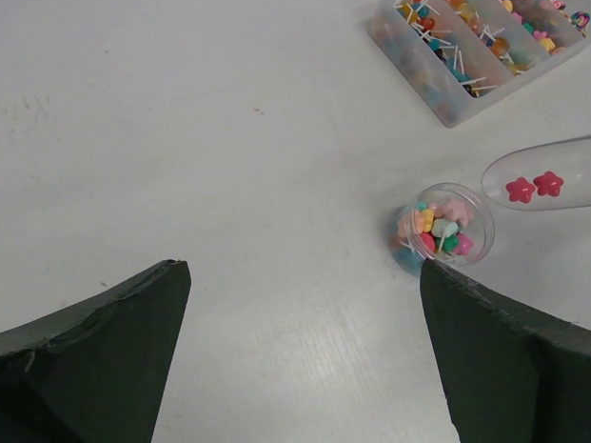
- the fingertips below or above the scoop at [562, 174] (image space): below
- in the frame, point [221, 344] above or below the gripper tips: below
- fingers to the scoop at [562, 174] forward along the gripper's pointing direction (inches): 6.0
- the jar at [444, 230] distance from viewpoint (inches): 15.5
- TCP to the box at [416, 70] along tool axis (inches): 14.5
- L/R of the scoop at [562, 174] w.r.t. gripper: right
